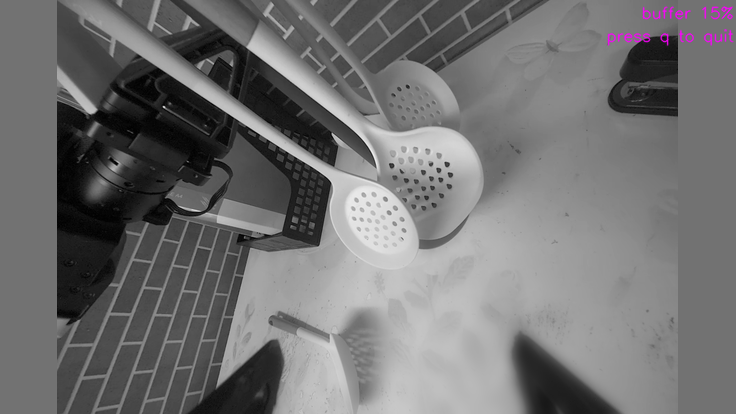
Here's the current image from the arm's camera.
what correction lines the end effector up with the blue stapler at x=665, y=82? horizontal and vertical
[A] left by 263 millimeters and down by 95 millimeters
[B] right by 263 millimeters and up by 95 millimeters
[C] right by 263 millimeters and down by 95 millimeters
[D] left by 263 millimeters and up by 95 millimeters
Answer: [B]
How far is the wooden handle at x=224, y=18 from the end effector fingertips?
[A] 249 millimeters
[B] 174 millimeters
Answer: [B]
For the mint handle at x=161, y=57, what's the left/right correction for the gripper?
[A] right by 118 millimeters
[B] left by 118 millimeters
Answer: [B]
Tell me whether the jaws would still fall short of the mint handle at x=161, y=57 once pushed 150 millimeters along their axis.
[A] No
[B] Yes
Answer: [A]
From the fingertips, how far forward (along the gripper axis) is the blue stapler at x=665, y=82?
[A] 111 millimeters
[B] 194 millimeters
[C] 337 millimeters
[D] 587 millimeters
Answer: [B]
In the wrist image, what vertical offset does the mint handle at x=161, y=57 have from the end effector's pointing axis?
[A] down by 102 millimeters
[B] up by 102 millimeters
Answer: [B]
